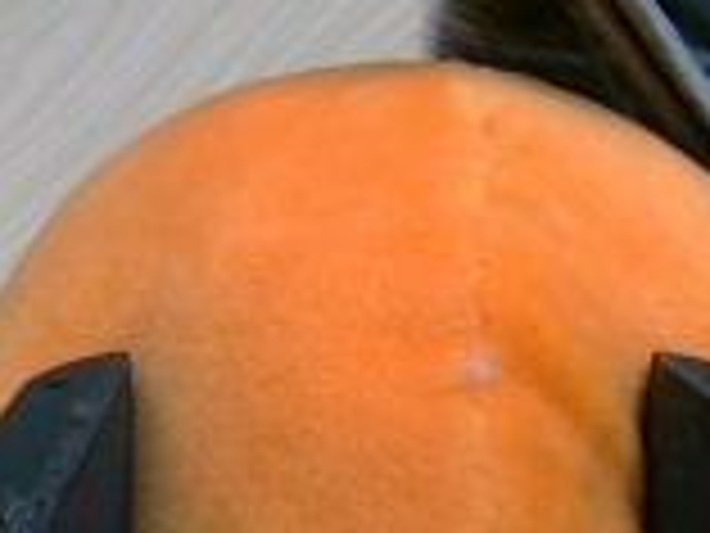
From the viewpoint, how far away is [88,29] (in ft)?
1.165

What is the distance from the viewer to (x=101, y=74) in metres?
0.327

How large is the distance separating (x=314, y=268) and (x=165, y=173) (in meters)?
0.027

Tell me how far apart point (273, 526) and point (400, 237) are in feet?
0.102

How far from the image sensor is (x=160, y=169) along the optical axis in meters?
0.115

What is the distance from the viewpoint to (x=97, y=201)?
0.118 m

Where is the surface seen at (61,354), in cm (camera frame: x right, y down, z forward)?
(-3.1, 0.9, 10.0)

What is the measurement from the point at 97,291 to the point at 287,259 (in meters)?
0.022

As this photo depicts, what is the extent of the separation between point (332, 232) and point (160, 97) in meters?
0.230

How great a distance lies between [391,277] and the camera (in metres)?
0.096

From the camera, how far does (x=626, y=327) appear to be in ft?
0.324

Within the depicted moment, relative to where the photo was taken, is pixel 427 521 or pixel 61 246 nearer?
pixel 427 521

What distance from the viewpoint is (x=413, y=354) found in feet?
0.303

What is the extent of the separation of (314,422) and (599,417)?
27 mm

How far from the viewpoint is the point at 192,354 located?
0.311 feet

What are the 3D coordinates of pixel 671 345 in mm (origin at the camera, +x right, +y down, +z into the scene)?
(31, 8, 99)

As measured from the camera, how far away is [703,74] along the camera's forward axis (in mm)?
136

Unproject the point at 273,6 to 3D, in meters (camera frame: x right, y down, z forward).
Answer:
(-0.030, -0.093, 0.364)
